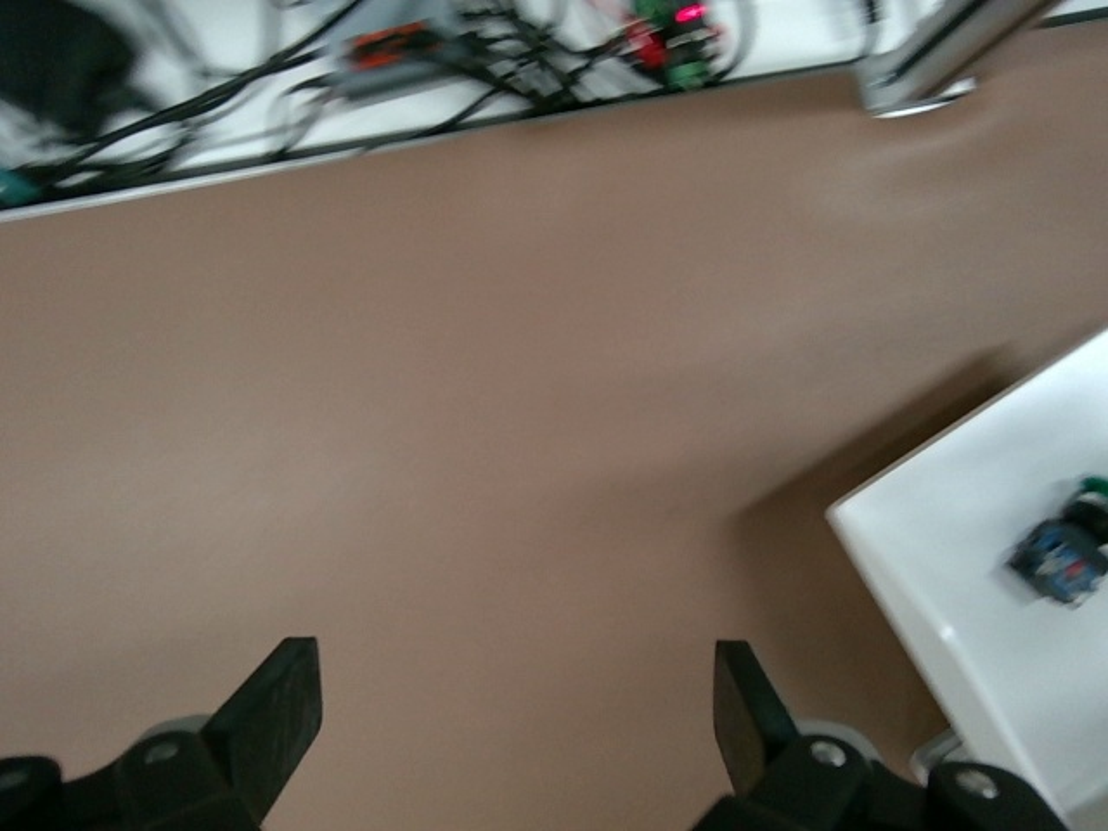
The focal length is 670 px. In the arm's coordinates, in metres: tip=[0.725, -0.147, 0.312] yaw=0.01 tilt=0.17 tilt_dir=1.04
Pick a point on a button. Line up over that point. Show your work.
Button: at (1065, 551)
Spot straight below the gripper: (508, 536)
Offset right in the image ≈ 0.336 m
Offset up in the image ≈ -0.007 m
Image right, in the arm's axes = (cos(yaw), sin(yaw)) = (cos(0.01), sin(0.01)) = (1.000, 0.010)
Image up, in the arm's axes = (-sin(yaw), cos(yaw)) = (-0.010, 1.000)
Move = offset right · image right + offset up · image up = 0.336 · (1.000, 0.010) + (-0.007) · (-0.010, 1.000) = (0.336, -0.004) m
Goal = tip + move = (0.725, -0.147) + (0.336, -0.004) = (1.061, -0.151) m
Distance to move = √(0.336² + (-0.004)²) = 0.336 m
Already lined up (within 0.02 m)? 0.336 ≥ 0.02, so no
